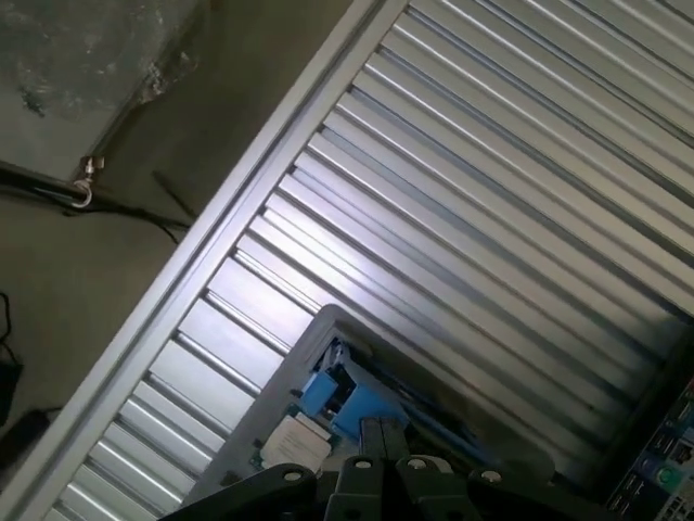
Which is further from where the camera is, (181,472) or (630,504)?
(181,472)

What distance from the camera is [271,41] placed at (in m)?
1.193

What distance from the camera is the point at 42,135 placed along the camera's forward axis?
105.3cm

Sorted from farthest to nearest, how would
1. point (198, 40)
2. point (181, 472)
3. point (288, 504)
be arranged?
point (198, 40) → point (181, 472) → point (288, 504)

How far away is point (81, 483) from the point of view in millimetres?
329

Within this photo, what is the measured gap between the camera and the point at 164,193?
1178mm

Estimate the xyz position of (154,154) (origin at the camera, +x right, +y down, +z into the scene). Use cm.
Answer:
(-53.6, -31.0, 118.7)

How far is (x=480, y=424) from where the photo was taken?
325 mm

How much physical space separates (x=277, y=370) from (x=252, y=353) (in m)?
0.025

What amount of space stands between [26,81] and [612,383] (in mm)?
1321

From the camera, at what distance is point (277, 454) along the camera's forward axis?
0.999 feet

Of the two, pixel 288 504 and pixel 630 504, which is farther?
pixel 630 504

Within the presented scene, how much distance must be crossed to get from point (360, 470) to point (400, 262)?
0.238 metres

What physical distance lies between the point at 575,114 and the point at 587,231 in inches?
3.70

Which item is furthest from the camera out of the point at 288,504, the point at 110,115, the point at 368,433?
the point at 110,115

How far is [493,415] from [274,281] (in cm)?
19.8

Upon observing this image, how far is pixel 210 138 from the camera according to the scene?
3.879 feet

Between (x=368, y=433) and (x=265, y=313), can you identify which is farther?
(x=265, y=313)

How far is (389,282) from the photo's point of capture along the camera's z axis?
0.332 metres

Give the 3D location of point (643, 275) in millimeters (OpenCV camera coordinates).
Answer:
(231, 7, 328)

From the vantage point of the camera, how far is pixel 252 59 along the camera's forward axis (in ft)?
3.908

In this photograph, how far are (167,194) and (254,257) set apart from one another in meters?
0.961

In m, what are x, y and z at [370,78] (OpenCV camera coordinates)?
(0.019, -0.150, 0.341)
